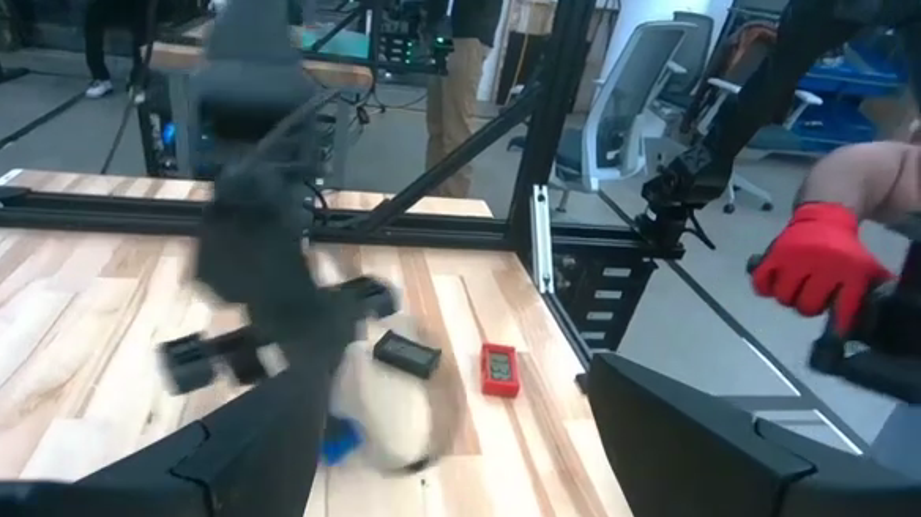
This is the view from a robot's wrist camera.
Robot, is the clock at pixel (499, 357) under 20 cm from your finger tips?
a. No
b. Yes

a

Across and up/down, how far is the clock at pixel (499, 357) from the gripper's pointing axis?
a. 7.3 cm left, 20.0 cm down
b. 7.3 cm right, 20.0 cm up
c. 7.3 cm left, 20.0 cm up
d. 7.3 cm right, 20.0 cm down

d

